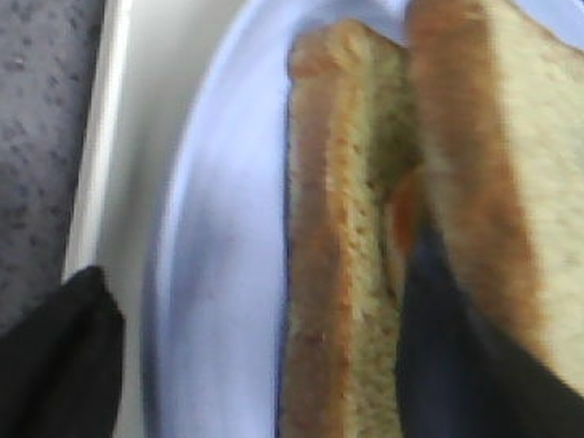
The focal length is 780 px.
Q1. How much farther off is the point at column 154, row 105 than the point at column 153, row 307 in centimeters? Number only.
A1. 3.6

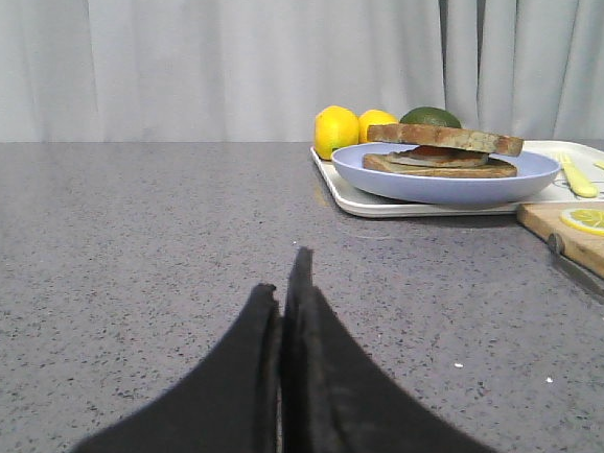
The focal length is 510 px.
Q2. How much farther off is the point at column 152, row 2 than the point at column 361, row 313 in centimeters? Number only.
A2. 37.2

